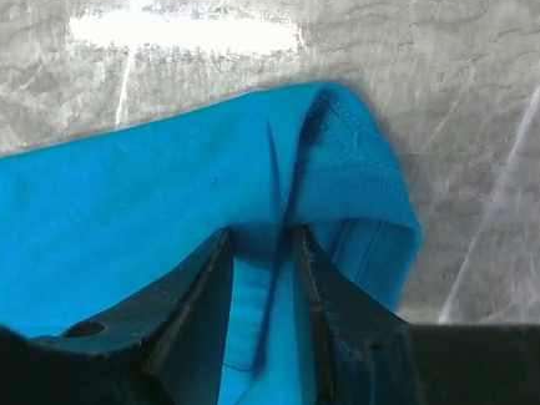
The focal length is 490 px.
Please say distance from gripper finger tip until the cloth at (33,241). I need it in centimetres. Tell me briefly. 9.2 cm in a straight line.
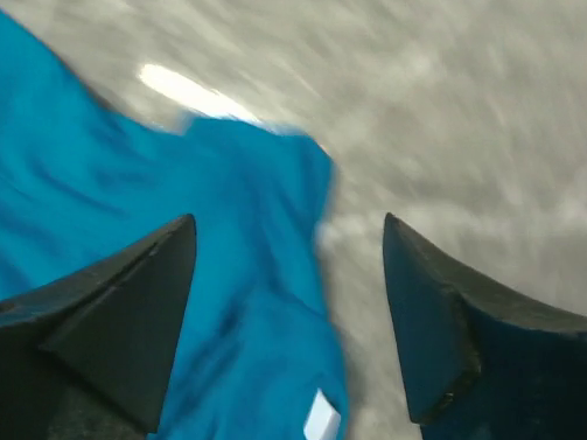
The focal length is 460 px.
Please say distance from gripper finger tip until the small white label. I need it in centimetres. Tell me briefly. 16.6 cm in a straight line.
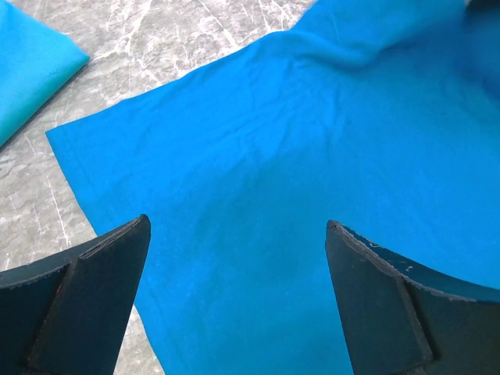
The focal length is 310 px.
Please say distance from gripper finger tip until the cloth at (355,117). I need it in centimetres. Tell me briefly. 31.2 cm in a straight line.
